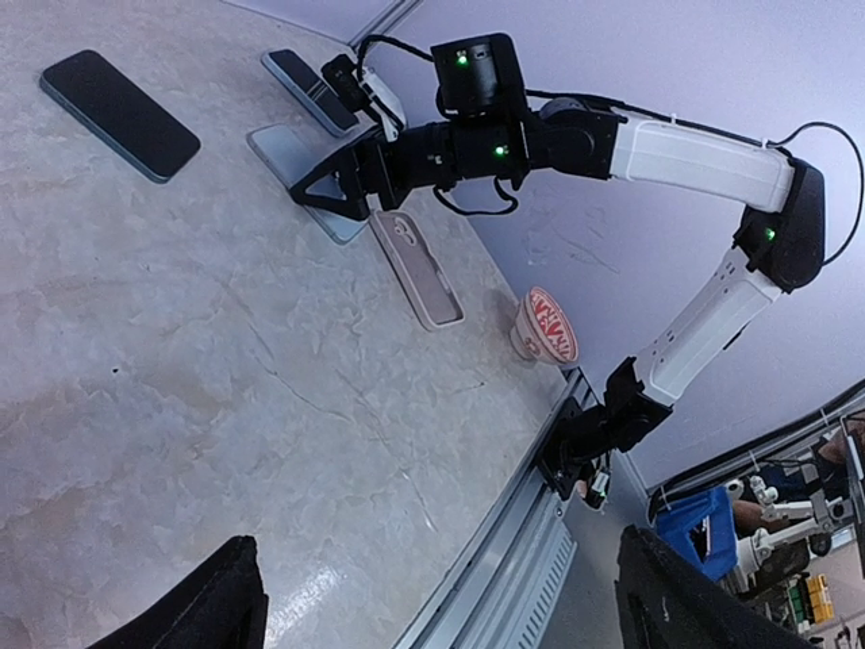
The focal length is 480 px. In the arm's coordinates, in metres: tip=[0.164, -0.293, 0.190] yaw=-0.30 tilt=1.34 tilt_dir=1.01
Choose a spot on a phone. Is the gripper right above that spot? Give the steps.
Phone: pixel (85, 84)
Going straight down, the gripper lands at: (167, 607)
Offset right in the picture ≈ -0.216 m
Offset up in the picture ≈ 0.298 m
Picture right, in the arm's axes = (cos(yaw), sin(yaw)) = (cos(-0.30), sin(-0.30)) = (0.955, -0.296)
Picture up, in the arm's axes = (-sin(yaw), cos(yaw)) = (0.296, 0.955)
Move = offset right × picture right + offset up × picture up = -0.216 × (0.955, -0.296) + 0.298 × (0.296, 0.955) = (-0.118, 0.349) m
New position = tip + move = (0.164, -0.293) + (-0.118, 0.349) = (0.046, 0.056) m
Length of the move = √((-0.118)² + 0.349²) = 0.368 m
Lined up (within 0.02 m)? 0.368 ≥ 0.02, so no
